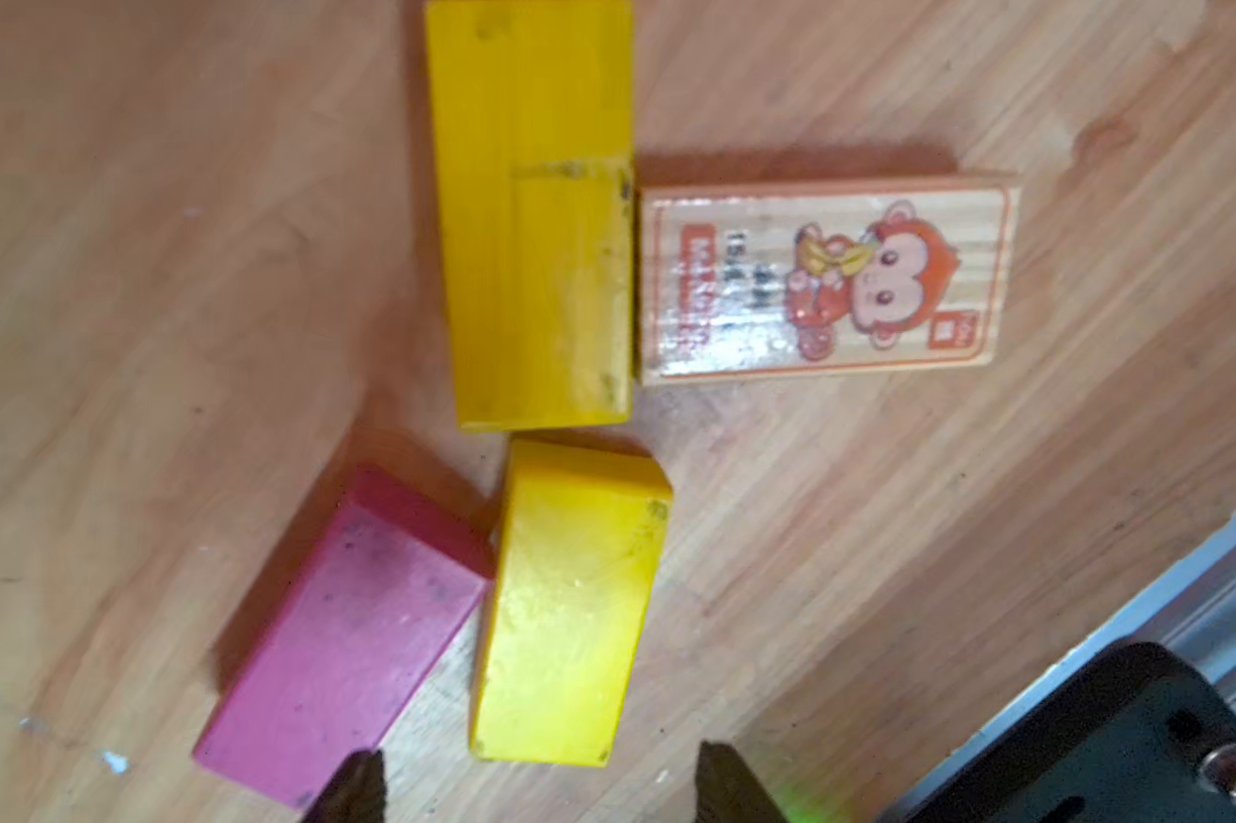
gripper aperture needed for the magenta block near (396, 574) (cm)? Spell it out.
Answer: three centimetres
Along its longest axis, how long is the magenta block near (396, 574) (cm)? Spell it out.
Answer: six centimetres
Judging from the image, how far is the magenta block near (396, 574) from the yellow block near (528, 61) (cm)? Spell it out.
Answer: eight centimetres
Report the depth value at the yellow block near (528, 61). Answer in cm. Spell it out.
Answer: nine centimetres
